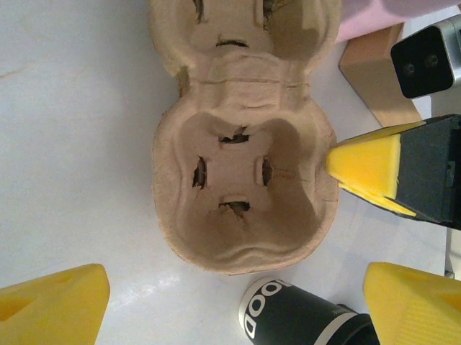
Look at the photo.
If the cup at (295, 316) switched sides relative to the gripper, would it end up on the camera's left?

yes

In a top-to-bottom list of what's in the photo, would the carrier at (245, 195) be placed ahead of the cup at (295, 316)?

yes

